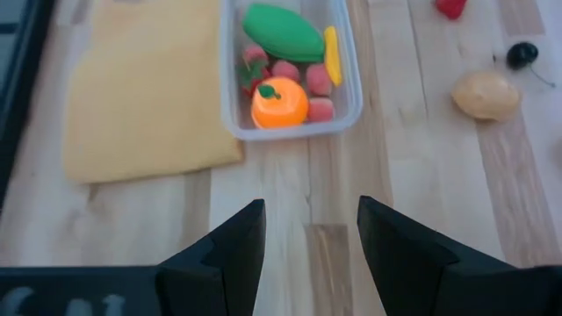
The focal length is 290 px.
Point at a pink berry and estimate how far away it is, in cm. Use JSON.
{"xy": [320, 104], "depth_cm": 27.3}
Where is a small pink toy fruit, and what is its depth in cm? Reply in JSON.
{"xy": [319, 82], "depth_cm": 28.0}
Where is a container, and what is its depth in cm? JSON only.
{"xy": [325, 12], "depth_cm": 33.2}
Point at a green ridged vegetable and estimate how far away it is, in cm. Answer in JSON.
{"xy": [279, 31], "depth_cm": 27.9}
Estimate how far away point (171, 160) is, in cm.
28.2
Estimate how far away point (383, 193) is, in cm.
26.8
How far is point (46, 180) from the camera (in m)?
0.30
